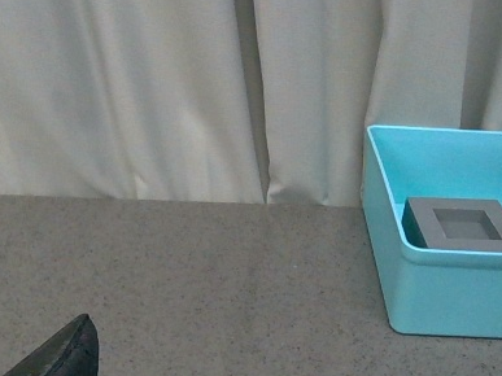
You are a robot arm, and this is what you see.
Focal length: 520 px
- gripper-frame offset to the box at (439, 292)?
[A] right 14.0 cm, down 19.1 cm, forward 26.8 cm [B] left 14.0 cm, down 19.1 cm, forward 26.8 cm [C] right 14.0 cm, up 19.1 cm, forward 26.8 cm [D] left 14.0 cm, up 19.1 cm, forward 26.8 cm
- A
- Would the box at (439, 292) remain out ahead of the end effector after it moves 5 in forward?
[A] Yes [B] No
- A
